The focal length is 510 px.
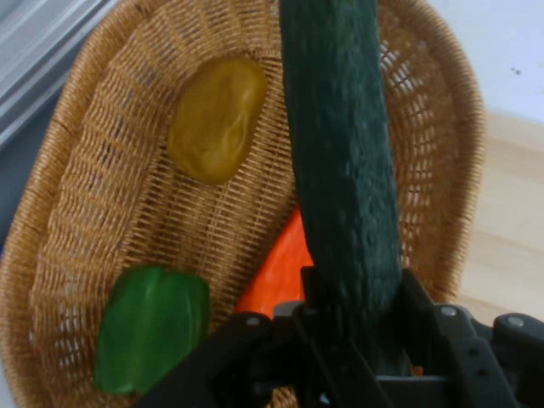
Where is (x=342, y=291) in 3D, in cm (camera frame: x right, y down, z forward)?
(2.0, 2.5, 14.7)

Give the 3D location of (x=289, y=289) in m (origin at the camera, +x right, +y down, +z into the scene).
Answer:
(0.011, 0.056, 0.335)

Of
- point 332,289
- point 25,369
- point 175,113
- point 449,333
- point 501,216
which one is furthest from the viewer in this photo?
point 501,216

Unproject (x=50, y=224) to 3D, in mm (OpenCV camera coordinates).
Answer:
(-139, 13, 324)

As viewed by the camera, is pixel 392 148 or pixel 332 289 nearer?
pixel 332 289

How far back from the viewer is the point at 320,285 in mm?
151

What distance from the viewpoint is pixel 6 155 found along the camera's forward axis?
0.391m

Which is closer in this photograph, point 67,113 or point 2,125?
point 67,113

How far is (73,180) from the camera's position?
33.5 cm

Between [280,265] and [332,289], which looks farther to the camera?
[280,265]

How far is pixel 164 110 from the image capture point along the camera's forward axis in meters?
0.381

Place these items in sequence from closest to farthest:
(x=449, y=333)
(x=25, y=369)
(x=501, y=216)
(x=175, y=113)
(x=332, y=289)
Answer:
1. (x=449, y=333)
2. (x=332, y=289)
3. (x=25, y=369)
4. (x=175, y=113)
5. (x=501, y=216)

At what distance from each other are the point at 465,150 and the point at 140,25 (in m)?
0.229

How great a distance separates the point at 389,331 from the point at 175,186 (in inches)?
9.94

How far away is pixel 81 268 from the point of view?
345 mm

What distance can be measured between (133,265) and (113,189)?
5.5cm

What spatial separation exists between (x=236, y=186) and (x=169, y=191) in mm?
49

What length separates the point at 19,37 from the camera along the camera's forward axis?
1.328 ft

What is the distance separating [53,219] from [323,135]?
24.0 centimetres

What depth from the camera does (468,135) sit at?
1.045ft

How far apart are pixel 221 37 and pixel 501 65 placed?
216mm

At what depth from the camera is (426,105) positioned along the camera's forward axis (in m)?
0.359

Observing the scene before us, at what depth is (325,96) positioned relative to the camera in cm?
13.9
